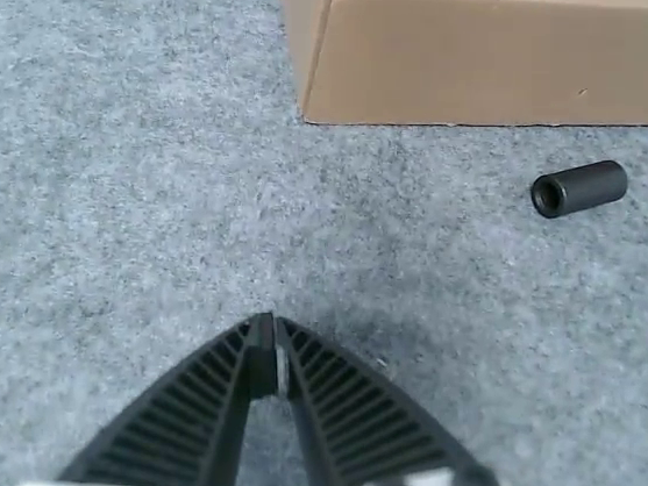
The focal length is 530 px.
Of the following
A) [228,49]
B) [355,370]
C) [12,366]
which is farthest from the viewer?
[228,49]

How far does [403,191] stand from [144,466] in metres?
0.156

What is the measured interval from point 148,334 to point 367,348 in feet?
0.242

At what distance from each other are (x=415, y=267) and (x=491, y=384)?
0.048 meters

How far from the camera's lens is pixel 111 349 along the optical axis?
166 millimetres

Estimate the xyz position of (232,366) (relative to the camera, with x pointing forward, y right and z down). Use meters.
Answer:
(0.115, -0.020, 0.027)

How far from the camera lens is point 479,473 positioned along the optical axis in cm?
8.0

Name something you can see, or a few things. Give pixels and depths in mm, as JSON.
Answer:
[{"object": "box", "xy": [493, 47], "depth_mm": 198}, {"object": "black sleeve", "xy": [577, 187], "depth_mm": 216}]

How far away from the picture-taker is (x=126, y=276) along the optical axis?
178 millimetres

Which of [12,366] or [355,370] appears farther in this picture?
[12,366]

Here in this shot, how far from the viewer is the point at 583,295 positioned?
0.695ft

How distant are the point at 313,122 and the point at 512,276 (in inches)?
3.95

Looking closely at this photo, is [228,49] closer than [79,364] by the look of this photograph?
No

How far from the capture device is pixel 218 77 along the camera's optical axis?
0.220m

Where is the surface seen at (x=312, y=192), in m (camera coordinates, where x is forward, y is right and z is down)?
(0.207, -0.005, -0.020)

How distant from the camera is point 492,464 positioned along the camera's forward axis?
0.168 meters

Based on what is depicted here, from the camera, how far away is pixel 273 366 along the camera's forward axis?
121mm

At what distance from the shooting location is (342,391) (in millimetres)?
103
